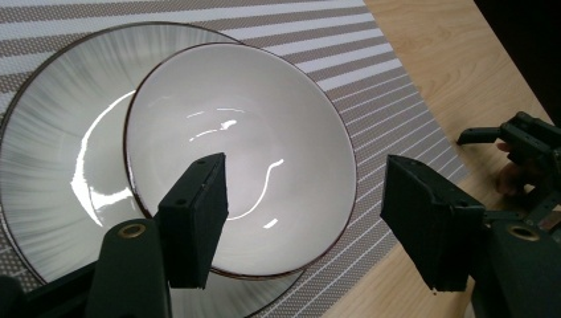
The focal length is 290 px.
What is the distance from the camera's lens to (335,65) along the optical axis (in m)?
0.293

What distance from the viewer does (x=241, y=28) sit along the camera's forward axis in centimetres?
25.2

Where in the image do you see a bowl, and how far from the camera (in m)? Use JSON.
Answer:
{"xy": [241, 155], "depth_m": 0.200}

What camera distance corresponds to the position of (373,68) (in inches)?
12.66

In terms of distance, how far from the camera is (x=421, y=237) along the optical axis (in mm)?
79

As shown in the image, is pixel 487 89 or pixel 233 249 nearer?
pixel 233 249

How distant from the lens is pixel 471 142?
34.0 centimetres

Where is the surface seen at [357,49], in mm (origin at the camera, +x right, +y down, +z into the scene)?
(86, -122, 320)

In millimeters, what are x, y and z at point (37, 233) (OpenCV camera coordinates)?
(-111, 34, 130)

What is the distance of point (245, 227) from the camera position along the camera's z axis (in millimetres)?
183

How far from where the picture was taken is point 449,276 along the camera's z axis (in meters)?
0.072

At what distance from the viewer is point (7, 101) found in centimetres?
15.7

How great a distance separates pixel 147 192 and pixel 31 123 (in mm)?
64

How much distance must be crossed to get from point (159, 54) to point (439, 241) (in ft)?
0.620

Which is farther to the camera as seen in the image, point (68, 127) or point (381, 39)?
point (381, 39)

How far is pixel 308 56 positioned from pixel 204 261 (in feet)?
0.802

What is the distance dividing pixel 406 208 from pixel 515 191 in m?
0.361

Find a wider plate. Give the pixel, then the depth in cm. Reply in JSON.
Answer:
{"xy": [60, 166], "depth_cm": 14.9}

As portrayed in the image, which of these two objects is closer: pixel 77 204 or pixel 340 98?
pixel 77 204
